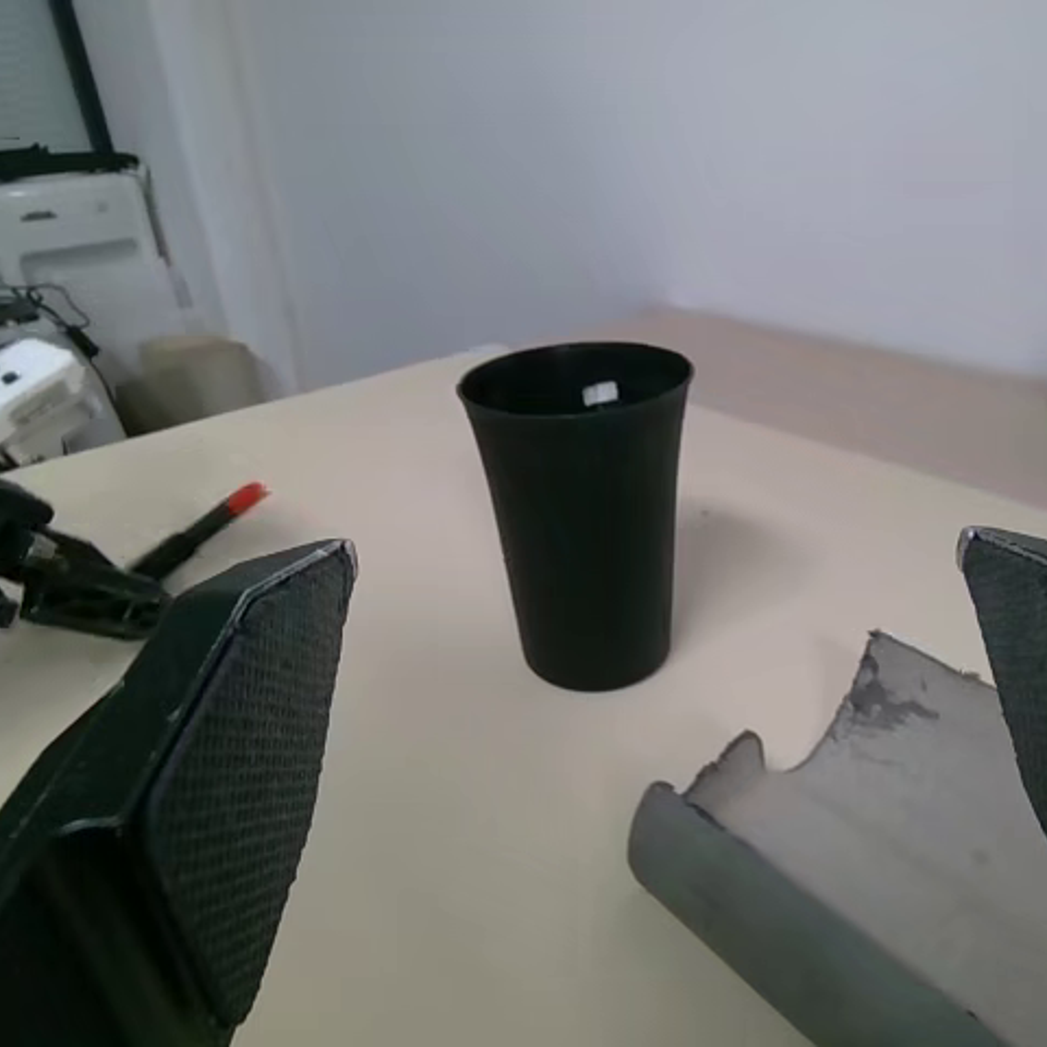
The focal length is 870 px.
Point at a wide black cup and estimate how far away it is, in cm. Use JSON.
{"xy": [600, 518], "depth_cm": 28.8}
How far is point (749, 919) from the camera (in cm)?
20.8
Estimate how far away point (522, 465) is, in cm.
28.0
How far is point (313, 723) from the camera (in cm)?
8.6
